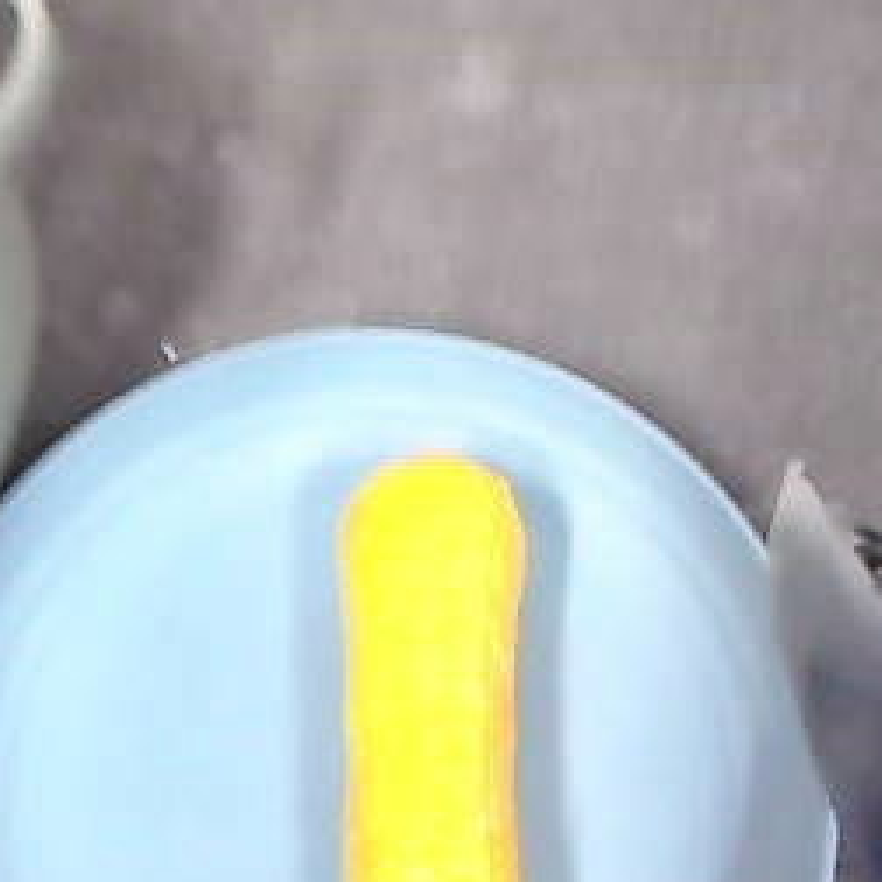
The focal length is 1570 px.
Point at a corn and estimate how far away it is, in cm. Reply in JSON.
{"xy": [432, 530], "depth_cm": 34.0}
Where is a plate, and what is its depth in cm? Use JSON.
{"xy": [113, 768], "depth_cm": 35.8}
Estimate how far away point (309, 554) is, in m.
0.379
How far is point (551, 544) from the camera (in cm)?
36.7
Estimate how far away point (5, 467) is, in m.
0.389
